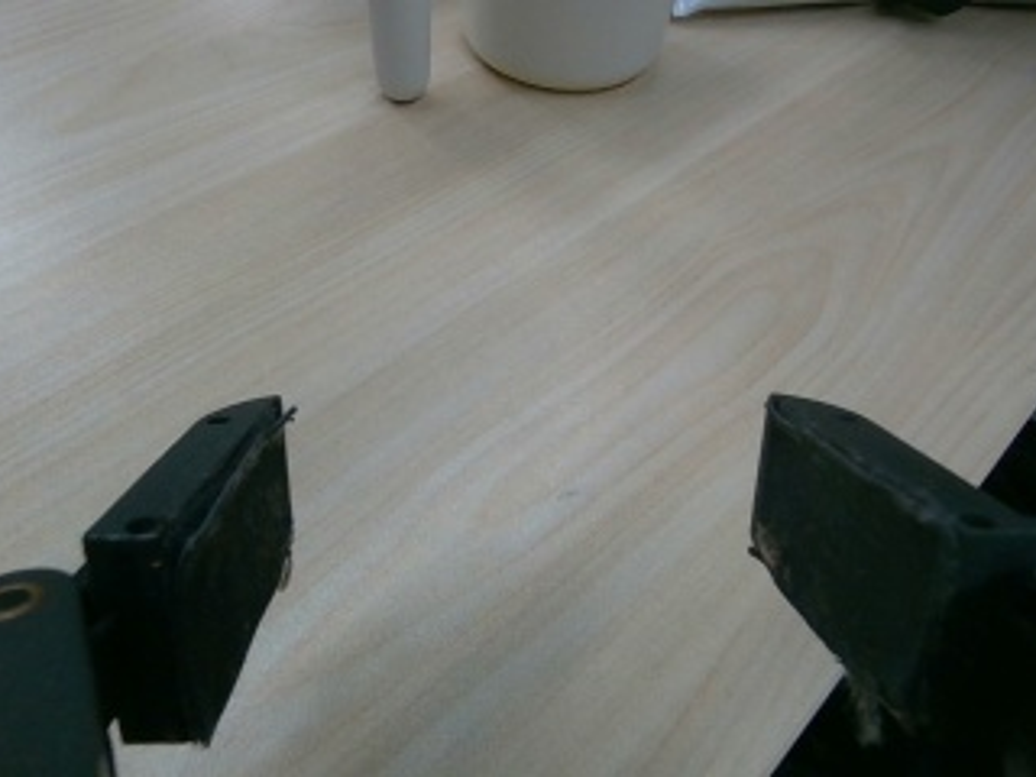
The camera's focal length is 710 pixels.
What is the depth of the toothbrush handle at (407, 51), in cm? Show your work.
True span ≈ 1.7 cm
Edge pixels: (373, 51), (428, 51)
Apparent span = 428 - 373 = 55 px
Distance from the camera = focal length · true span / apparent span = 710 · 1.7 / 55 = 21.9 cm
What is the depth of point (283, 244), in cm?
18.6
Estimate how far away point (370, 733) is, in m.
0.119
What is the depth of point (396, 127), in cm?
21.9
